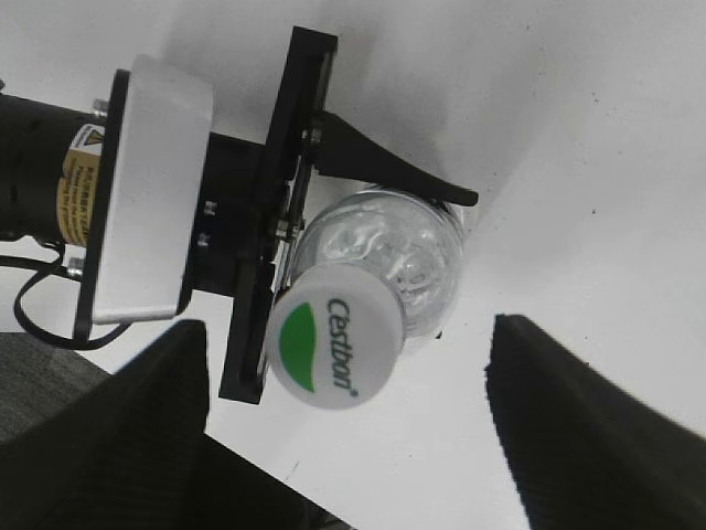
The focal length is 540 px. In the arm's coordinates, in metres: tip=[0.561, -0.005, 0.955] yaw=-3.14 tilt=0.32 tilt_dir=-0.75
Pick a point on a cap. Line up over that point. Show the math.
Cap: at (329, 349)
Spot straight below the gripper: (351, 357)
Error right in the picture ≈ -0.005 m
Error up in the picture ≈ 0.002 m
Picture right, in the arm's axes = (cos(yaw), sin(yaw)) = (cos(-3.14), sin(-3.14)) = (-1.000, -0.002)
Picture up, in the arm's axes = (-sin(yaw), cos(yaw)) = (0.002, -1.000)
Move = error right * picture right + error up * picture up = -0.005 * (-1.000, -0.002) + 0.002 * (0.002, -1.000) = (0.005, -0.002) m
New position = tip + move = (0.561, -0.005) + (0.005, -0.002) = (0.566, -0.007) m
Distance to move = sqrt(0.005^2 + (-0.002)^2) = 0.005 m
Lined up to begin with (within 0.02 m)? 0.005 < 0.02, so yes
